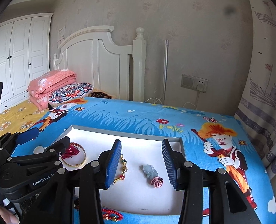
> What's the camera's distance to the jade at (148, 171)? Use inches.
7.5in
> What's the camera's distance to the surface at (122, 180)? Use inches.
7.2in
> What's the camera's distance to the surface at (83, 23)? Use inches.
35.0in
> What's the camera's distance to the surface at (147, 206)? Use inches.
5.4in
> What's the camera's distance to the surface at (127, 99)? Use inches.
36.6in
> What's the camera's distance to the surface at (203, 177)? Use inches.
2.5in
